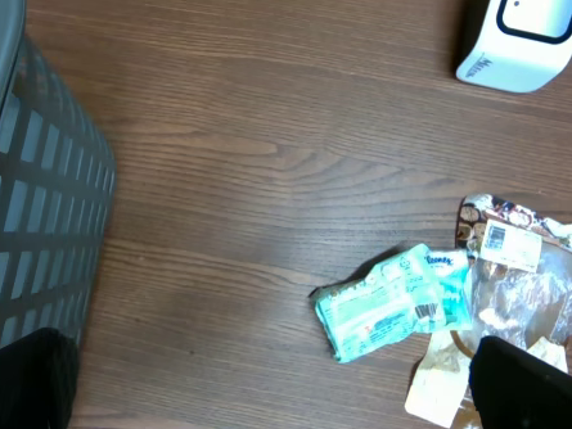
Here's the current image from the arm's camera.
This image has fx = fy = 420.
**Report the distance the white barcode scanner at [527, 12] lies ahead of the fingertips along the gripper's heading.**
34.5 centimetres

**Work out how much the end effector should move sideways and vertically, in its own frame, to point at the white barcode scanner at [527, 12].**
Right 23.3 centimetres, up 6.6 centimetres

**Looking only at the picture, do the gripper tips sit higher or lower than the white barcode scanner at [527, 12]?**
Lower

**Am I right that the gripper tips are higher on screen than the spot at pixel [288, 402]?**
Yes

